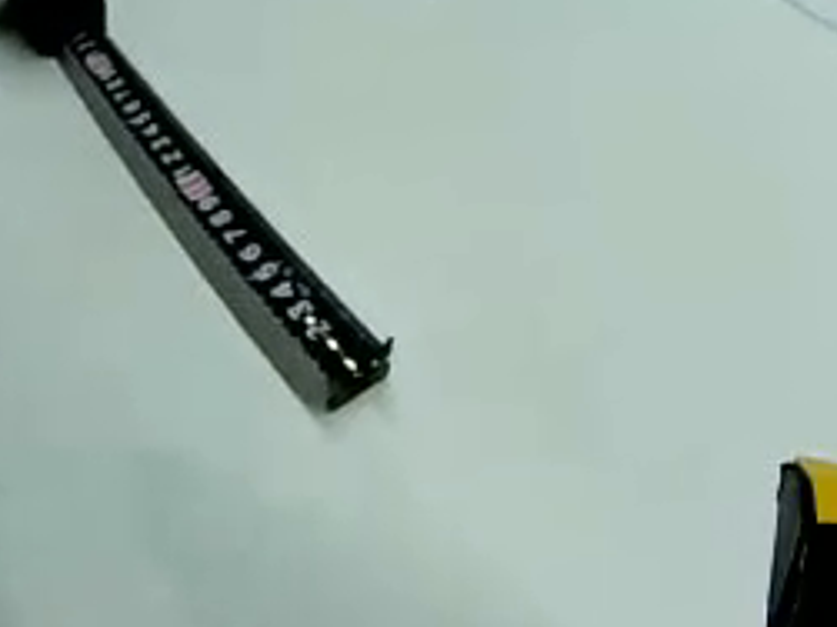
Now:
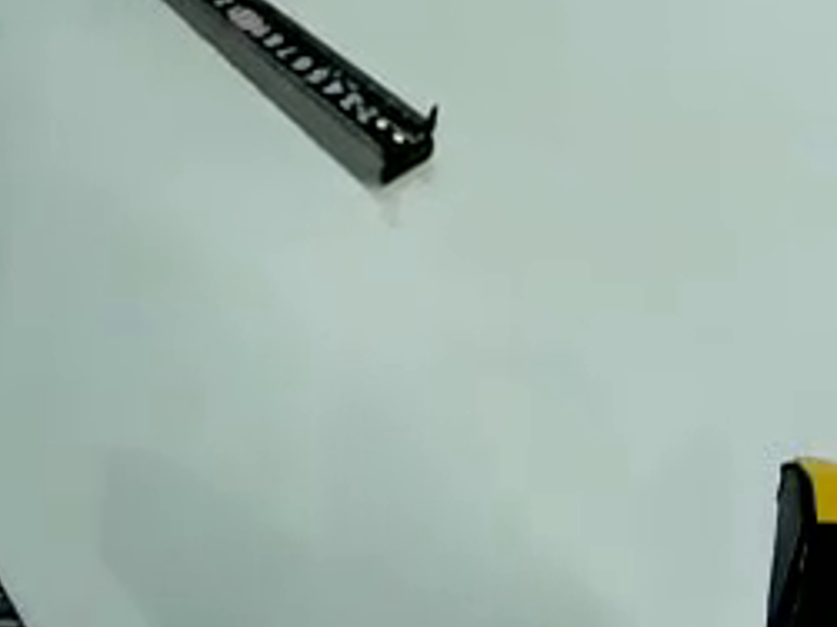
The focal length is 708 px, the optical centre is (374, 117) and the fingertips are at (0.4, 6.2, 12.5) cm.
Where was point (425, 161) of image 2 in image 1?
[379, 383]
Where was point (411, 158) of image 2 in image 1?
[363, 382]
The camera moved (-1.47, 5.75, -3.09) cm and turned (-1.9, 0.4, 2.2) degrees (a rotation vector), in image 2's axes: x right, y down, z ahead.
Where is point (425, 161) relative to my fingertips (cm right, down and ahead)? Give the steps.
Match in image 1: (379, 383)
Lens distortion: small
Without the rotation = (379, 383) rotated by (1.9, -0.4, -2.2) degrees = (384, 356)
Parallax in y = 356 − 161 = 195 px
Pixels from centre = 356 − 117 = 239 px
Depth = (focal length × move down − pixels from centre × move ahead) ÷ parallax = (708 × 5.75 − 239 × (-3.09)) ÷ 195 = (4071 − (-738.51)) ÷ 195 = 4809.51 ÷ 195 = 24.7 cm
Right of the camera = (x − centre x) × depth ÷ focal length = (425 − 374) × 24.7 ÷ 708 = 1.8 cm
Down from the camera = (y − centre y) × depth ÷ focal length = (161 − 117) × 24.7 ÷ 708 = 1.5 cm
Offset = (right, down, depth) − fingertips = (1.8, 1.5, 24.7) − (0.4, 6.2, 12.5) = (1.4, -4.7, 12.2) cm
Is that point where the fingertips would close? no
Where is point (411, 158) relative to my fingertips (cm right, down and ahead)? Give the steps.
Match in image 1: (363, 382)
Lens distortion: small
Without the rotation = (363, 382) rotated by (1.9, -0.4, -2.2) degrees = (368, 356)
Parallax in y = 356 − 158 = 198 px
Pixels from centre = 356 − 117 = 239 px
Depth = (focal length × move down − pixels from centre × move ahead) ÷ parallax = (708 × 5.75 − 239 × (-3.09)) ÷ 198 = (4071 − (-738.51)) ÷ 198 = 4809.51 ÷ 198 = 24.3 cm
Right of the camera = (x − centre x) × depth ÷ focal length = (411 − 374) × 24.3 ÷ 708 = 1.3 cm
Down from the camera = (y − centre y) × depth ÷ focal length = (158 − 117) × 24.3 ÷ 708 = 1.4 cm
Offset = (right, down, depth) − fingertips = (1.3, 1.4, 24.3) − (0.4, 6.2, 12.5) = (0.9, -4.8, 11.8) cm
Is that point where the fingertips would close? no
